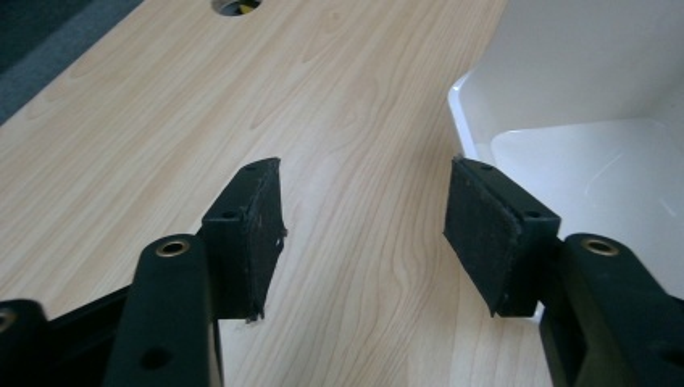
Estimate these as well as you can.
<question>Can you tell how far point (x=55, y=95) is from the camera (cm)?</question>
<answer>roughly 30.3cm</answer>
<question>With point (x=405, y=192) as zero, what's the depth of point (x=42, y=108) (cm)?</question>
<answer>roughly 5.9cm</answer>
<question>Give me the depth of point (x=363, y=81). I need it in cm.</question>
<answer>roughly 28.7cm</answer>
